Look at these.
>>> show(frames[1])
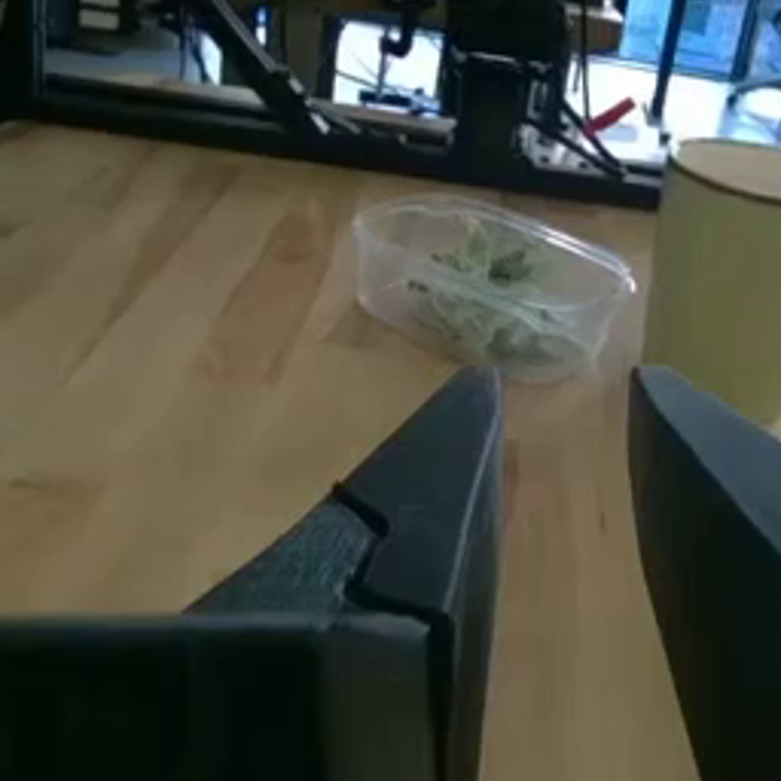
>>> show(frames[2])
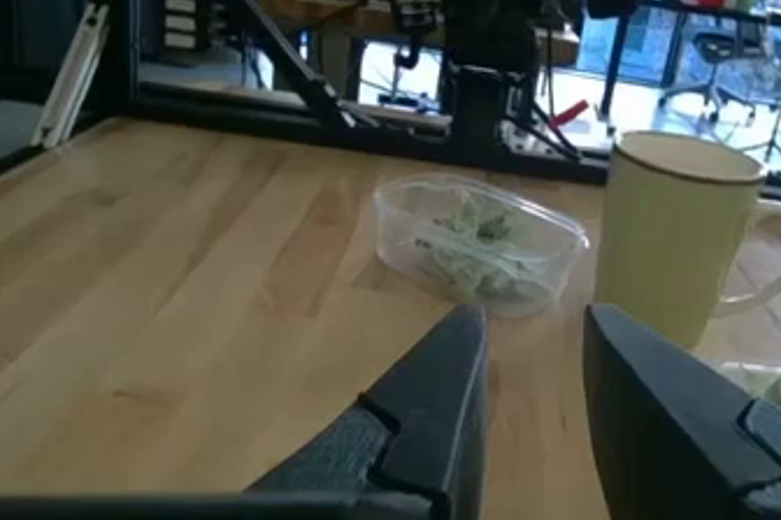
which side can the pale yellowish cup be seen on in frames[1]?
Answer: right
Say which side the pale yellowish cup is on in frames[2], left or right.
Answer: right
